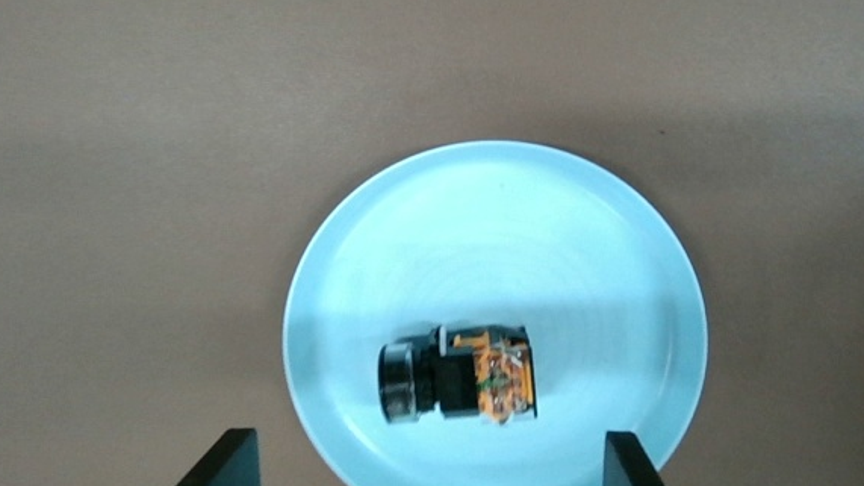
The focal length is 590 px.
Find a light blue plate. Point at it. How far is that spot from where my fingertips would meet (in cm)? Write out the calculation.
Where the fingertips would meet: at (430, 462), depth ≈ 16.4 cm
Light blue plate: at (512, 233), depth ≈ 26.1 cm
Forward = object depth − fingertip depth = 26.1 − 16.4 = 9.7 cm
Right of the fingertips ≈ 3.0 cm
Down from the fingertips ≈ -6.5 cm
Distance = √(forward² + right² + down²) = √(9.7² + 3.0² + (-6.5)²) = 12.1 cm
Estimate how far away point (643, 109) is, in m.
0.256
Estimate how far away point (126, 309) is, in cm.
28.0
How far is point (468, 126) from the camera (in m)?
0.259
